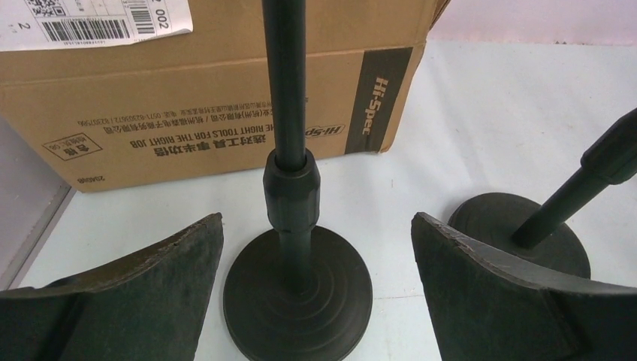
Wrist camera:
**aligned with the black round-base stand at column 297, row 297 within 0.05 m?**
No.

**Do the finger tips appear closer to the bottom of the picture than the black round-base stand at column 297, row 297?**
No.

